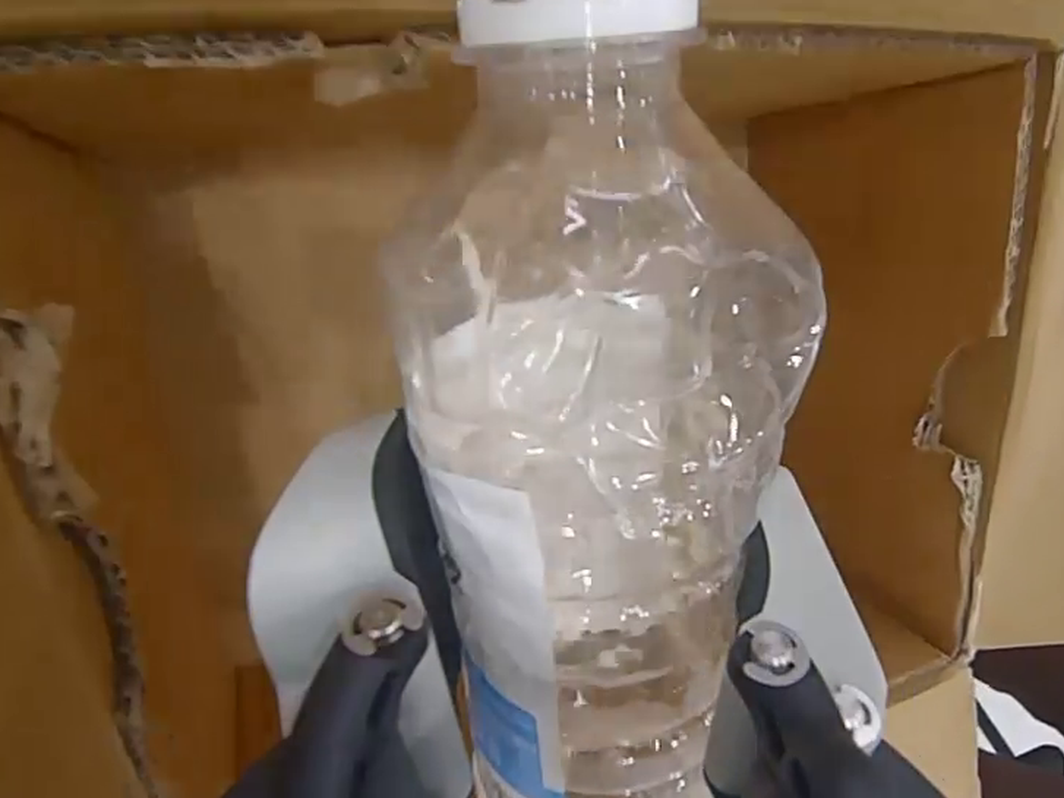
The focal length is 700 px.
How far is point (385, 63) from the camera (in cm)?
15.2
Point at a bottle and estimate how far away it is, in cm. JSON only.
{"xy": [594, 394], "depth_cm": 8.7}
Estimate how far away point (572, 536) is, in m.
0.096
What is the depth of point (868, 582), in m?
0.331
